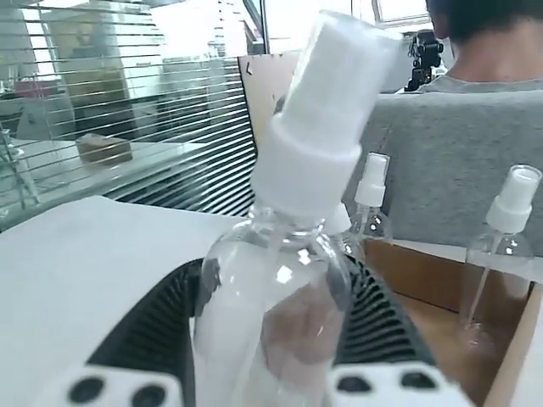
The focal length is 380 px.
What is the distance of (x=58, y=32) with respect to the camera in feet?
2.539

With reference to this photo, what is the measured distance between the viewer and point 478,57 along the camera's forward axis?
0.454 m

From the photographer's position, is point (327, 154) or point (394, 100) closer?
point (327, 154)

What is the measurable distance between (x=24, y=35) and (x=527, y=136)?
840 mm

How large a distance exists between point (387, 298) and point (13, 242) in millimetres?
649

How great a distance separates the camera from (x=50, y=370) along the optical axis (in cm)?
32.0

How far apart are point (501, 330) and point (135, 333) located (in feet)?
0.974

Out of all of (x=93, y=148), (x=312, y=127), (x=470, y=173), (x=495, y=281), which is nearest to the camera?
(x=312, y=127)

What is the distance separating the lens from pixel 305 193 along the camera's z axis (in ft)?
0.281

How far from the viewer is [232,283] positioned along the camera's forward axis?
100mm

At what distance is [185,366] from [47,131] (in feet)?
2.812

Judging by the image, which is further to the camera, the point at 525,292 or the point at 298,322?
the point at 525,292

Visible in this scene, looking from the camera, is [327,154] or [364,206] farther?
[364,206]

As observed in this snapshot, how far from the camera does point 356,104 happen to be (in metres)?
0.077

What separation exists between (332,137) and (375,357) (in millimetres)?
49

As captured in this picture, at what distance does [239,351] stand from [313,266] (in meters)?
0.030

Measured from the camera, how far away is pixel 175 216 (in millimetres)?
623

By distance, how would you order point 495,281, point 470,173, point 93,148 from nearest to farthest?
point 495,281
point 470,173
point 93,148

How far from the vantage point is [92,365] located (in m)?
0.074

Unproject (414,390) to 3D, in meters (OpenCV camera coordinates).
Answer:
(0.026, 0.035, 0.072)

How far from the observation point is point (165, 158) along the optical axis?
1.061m

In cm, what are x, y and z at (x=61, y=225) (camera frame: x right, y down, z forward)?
(-35.4, 3.6, 62.5)

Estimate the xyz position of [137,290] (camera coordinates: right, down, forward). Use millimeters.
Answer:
(-156, 96, 424)
